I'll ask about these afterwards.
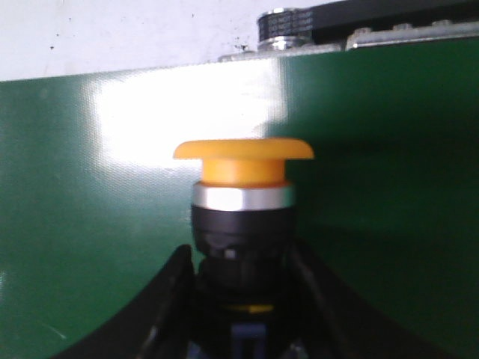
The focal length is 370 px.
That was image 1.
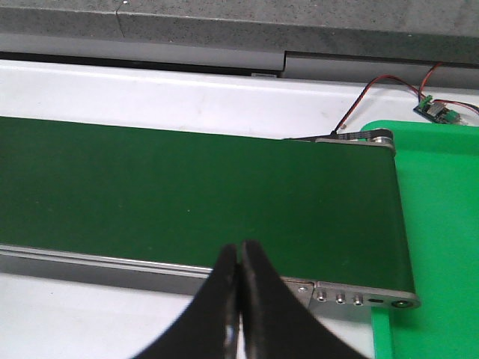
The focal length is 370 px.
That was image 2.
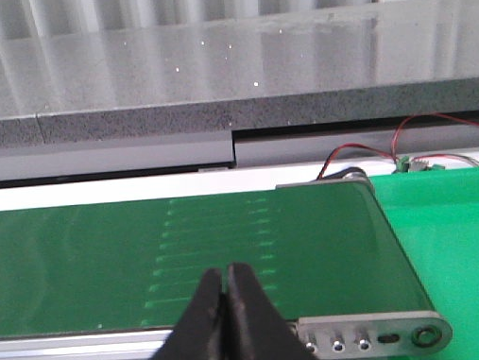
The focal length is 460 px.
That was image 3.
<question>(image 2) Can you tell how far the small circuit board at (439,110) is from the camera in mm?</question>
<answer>Roughly 485 mm.</answer>
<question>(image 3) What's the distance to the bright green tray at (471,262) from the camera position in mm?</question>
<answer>Roughly 390 mm.</answer>
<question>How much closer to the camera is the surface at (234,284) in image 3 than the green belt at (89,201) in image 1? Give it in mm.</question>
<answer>64 mm.</answer>
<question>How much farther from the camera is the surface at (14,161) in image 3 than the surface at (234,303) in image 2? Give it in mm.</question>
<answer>500 mm.</answer>
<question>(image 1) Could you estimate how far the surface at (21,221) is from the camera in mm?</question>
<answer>Roughly 172 mm.</answer>
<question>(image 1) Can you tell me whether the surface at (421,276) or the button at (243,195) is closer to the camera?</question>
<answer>The button at (243,195).</answer>
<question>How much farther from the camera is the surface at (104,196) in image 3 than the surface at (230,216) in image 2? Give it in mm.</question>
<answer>219 mm.</answer>
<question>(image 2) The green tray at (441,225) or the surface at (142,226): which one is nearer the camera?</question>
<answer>The surface at (142,226).</answer>
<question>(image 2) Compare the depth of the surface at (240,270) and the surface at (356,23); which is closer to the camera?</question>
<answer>The surface at (240,270).</answer>
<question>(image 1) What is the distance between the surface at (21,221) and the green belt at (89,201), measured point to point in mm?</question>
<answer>Roughly 36 mm.</answer>
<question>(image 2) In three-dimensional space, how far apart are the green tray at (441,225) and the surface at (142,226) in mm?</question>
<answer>Roughly 305 mm.</answer>
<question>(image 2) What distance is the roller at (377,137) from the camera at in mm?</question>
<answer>Roughly 382 mm.</answer>
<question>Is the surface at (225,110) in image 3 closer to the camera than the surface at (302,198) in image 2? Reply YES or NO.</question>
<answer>NO.</answer>
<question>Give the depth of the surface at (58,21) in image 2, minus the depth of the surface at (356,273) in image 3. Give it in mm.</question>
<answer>221 mm.</answer>
